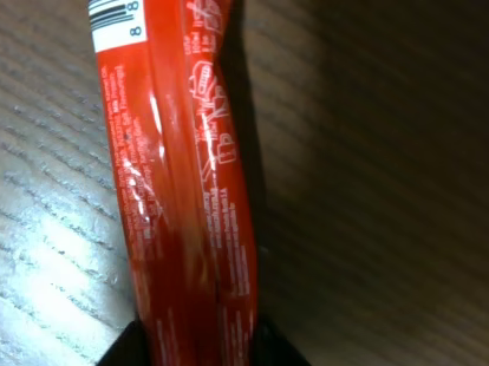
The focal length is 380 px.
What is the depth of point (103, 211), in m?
0.090
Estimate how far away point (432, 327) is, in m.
0.097
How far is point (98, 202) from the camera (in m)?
0.090
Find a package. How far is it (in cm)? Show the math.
Pixel: (157, 36)
Endpoints: (122, 217), (247, 204)
Size in the image = √((247 - 122)² + (217 - 204)²) = 126 px
Actual size ≈ 2.7 cm
Distance = focal length · actual size / size in the image = 380 · 2.7 / 126 = 8.1 cm
